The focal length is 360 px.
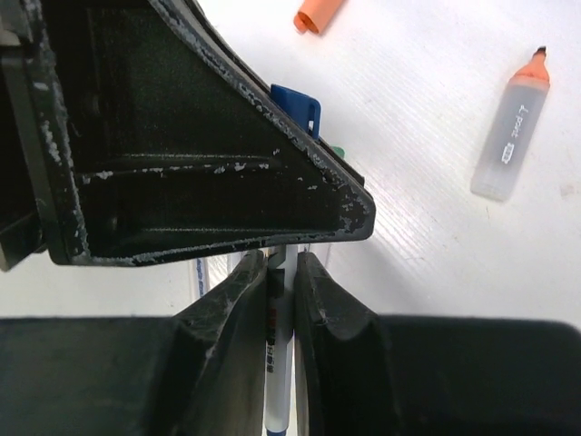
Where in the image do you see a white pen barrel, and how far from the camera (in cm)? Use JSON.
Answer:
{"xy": [277, 336], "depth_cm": 13.0}

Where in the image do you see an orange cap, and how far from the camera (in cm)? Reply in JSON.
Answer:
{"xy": [320, 13], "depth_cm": 25.7}

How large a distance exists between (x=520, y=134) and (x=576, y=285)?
10.0 cm

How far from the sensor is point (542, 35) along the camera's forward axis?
9.34 inches

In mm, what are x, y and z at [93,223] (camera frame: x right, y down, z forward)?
(-46, 2, 83)

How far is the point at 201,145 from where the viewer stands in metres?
0.090

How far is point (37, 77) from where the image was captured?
69 mm

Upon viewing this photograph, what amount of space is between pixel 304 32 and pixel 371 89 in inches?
2.79

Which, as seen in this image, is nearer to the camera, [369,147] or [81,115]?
[81,115]

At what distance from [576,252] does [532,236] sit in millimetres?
26

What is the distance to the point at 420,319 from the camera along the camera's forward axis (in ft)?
0.112

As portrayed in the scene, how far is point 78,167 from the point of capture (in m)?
0.077

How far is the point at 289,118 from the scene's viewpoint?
9.1 cm

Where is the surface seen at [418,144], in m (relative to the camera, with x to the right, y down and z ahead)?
(0.091, -0.049, 0.248)

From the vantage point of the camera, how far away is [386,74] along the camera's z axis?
0.258m

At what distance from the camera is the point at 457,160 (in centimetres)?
24.1

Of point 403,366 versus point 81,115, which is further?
point 81,115

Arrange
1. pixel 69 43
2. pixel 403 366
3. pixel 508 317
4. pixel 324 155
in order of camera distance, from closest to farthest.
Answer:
pixel 403 366 → pixel 69 43 → pixel 324 155 → pixel 508 317
